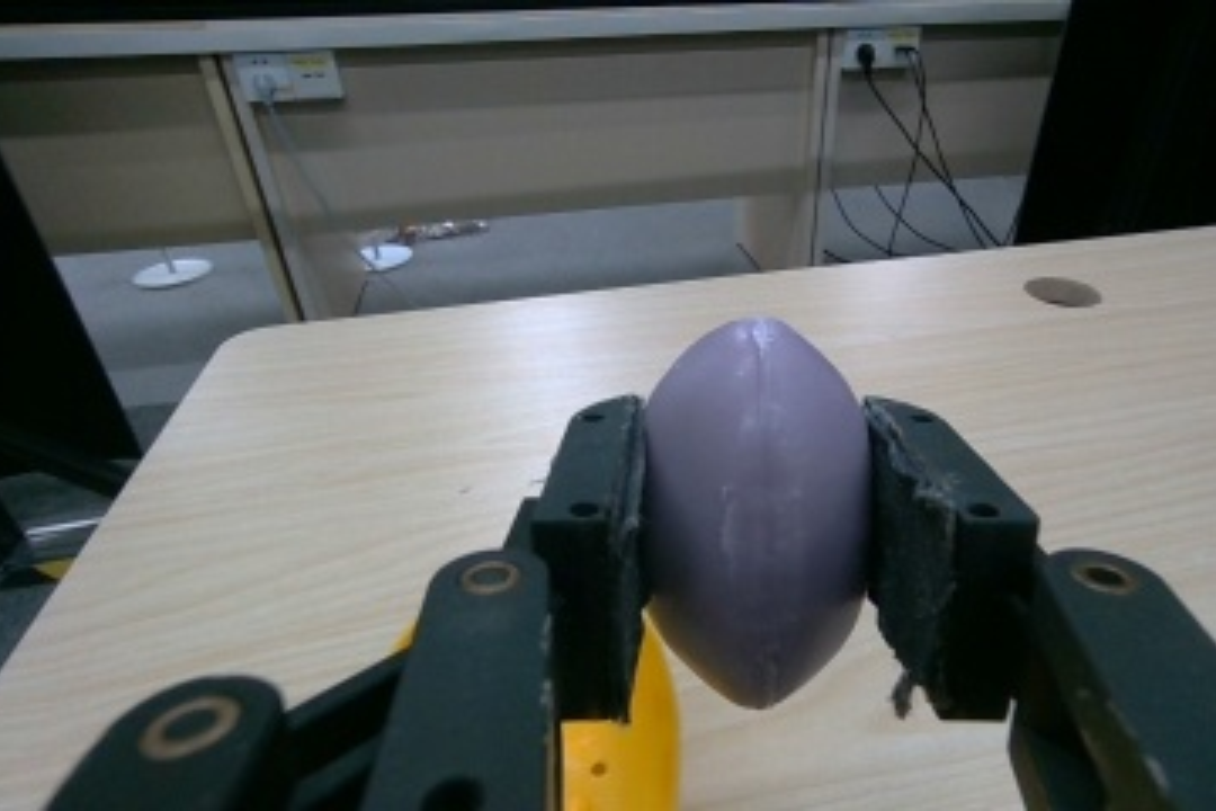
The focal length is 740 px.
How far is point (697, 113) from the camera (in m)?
1.826
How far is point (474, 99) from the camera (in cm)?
172.9
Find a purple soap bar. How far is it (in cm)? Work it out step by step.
Pixel: (758, 457)
Edge pixels: (758, 319), (758, 704)
Span in pixels = 704 − 319 = 385 px
Actual span ≈ 4.7 cm
Depth = focal length × actual span ÷ span in pixels = 740 × 4.7 ÷ 385 = 9.0 cm
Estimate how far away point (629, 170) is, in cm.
187.7
